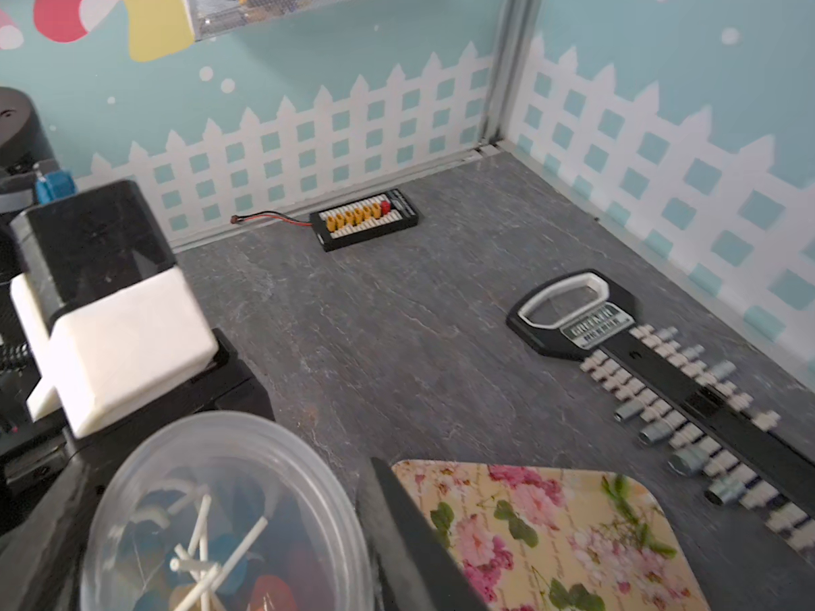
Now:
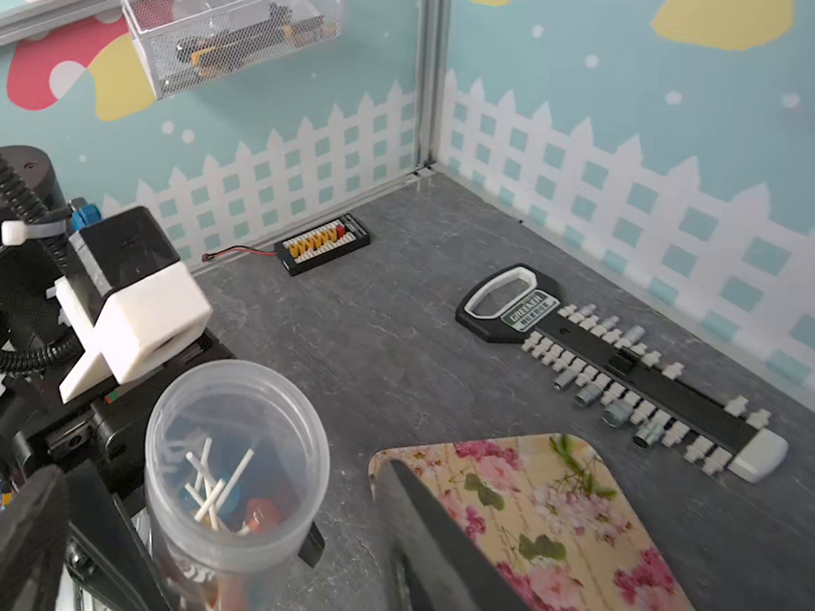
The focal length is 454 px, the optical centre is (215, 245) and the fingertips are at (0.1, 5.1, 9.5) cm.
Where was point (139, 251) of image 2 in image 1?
[114, 249]
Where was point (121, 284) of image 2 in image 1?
[79, 300]
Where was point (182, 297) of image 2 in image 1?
[168, 329]
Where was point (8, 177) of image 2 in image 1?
out of view
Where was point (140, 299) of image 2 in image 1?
[104, 328]
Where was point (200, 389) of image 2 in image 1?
[188, 450]
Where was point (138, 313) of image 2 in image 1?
[98, 350]
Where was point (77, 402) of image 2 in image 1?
[46, 424]
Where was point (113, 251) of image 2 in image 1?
[75, 247]
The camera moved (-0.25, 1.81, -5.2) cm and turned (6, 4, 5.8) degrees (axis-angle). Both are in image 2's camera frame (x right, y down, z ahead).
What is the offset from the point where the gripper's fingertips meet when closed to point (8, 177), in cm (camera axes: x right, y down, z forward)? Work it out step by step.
In image 1: out of view, so can't triangulate
Depth by eye ≈ 16.6 cm
Right of the camera ≈ -7.6 cm
Down from the camera ≈ -2.3 cm
Offset = (right, down, depth) − fingertips = (-7.6, -2.3, 16.6) − (0.1, 5.1, 9.5) = (-7.7, -7.4, 7.1) cm
Would the fingertips close on that exact spot? no
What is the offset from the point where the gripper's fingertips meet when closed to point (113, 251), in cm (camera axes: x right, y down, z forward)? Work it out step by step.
In image 1: (75, 247)
Lens distortion: small
Corrected for the turn = (75, 247) rotated by (-6, -4, -5.8) degrees = (42, 312)
Parallax in x = 42 − 113 = -71 px
Pixels from centre = 42 − 215 = -173 px
Depth = (focal length × move right − pixels from centre × move ahead) / parallax = (454 × (-0.25) − (-173) × (-5.2)) / (-71) = (-113.5 − 899.6) / (-71) = -1013.1 / (-71) = 14.3 cm
Right of the camera = (x − centre x) × depth / focal length = (113 − 215) × 14.3 / 454 = -3.2 cm
Down from the camera = (y − centre y) × depth / focal length = (251 − 245) × 14.3 / 454 = 0.2 cm
Offset = (right, down, depth) − fingertips = (-3.2, 0.2, 14.3) − (0.1, 5.1, 9.5) = (-3.3, -4.9, 4.8) cm
Would the fingertips close on that exact spot? no
